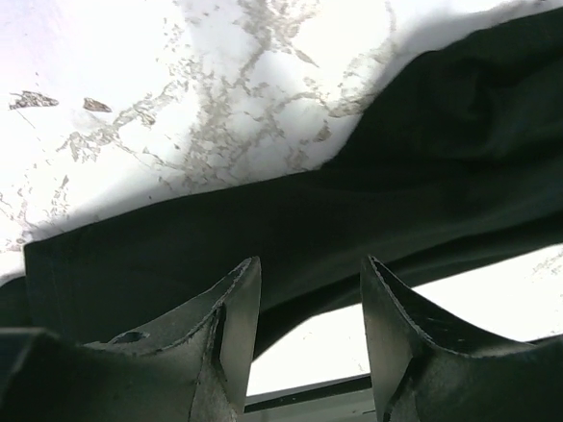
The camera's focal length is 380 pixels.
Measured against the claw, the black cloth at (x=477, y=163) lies right.
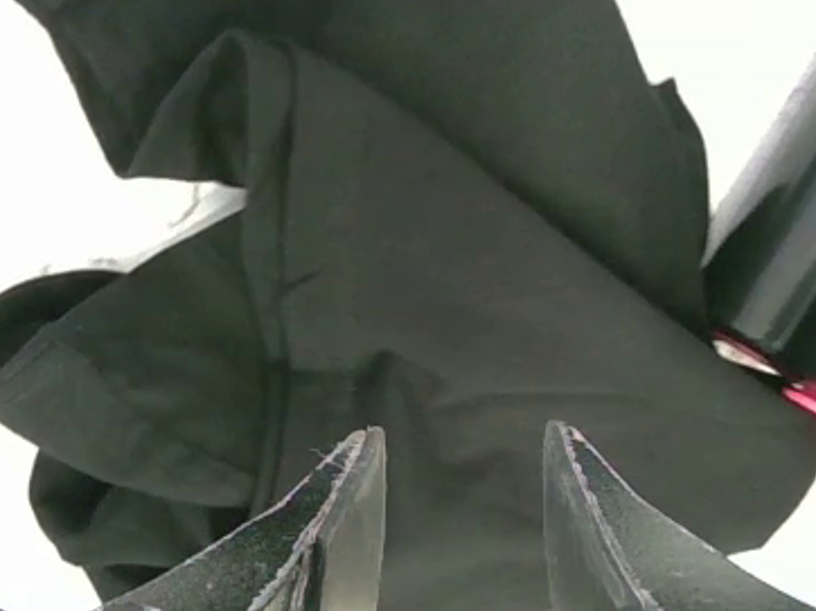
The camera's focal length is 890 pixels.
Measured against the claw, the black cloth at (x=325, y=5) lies left.
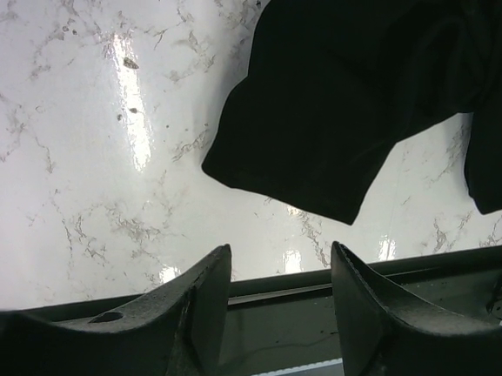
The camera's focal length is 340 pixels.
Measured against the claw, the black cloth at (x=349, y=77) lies right.
